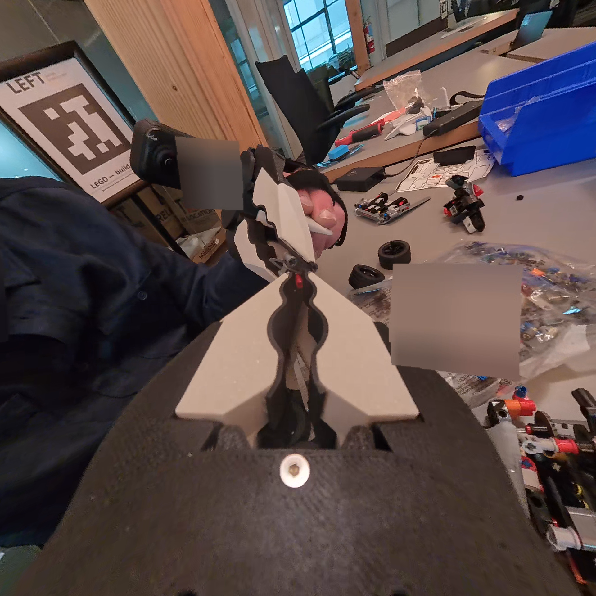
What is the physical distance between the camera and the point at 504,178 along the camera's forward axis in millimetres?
410

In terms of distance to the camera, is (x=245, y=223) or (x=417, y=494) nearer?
(x=417, y=494)

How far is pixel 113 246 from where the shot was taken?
0.359 meters

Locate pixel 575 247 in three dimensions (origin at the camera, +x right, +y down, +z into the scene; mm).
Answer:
(301, -55, 272)

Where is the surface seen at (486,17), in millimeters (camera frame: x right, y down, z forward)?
(1044, -1554, 1384)

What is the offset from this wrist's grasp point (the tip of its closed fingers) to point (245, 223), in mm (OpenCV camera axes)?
(-44, -47, 56)

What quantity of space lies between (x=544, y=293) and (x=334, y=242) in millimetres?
186

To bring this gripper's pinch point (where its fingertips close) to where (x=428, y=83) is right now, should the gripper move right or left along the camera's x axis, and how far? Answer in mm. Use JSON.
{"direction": "right", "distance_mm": 558}

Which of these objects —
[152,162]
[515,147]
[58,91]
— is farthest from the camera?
[58,91]

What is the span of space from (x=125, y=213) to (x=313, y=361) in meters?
2.320

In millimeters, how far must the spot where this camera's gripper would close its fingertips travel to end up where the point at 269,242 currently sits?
67

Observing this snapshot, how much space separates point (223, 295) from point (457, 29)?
7.468 ft

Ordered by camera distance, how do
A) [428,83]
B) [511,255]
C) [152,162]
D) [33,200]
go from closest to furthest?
[152,162]
[511,255]
[33,200]
[428,83]

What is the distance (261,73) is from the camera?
1.081 meters

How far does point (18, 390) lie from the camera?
24.8 centimetres

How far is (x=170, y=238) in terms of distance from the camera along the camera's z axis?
0.817 meters

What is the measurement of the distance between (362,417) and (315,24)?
701.9 centimetres

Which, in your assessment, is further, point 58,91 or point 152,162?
point 58,91

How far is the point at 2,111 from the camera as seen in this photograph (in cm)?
53.0

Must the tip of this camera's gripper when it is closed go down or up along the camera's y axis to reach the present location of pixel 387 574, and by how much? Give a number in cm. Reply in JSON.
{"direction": "down", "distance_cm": 5.7}

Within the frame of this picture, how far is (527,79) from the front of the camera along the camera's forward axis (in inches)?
17.86

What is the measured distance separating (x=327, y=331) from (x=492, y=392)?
0.635ft

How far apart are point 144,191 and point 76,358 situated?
2.855m

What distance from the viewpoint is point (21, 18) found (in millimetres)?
1387

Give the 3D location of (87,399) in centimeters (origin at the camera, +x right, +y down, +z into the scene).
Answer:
(-24.7, 11.8, 29.3)

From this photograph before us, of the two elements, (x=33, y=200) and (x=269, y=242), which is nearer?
(x=269, y=242)

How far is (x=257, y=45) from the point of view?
3668mm
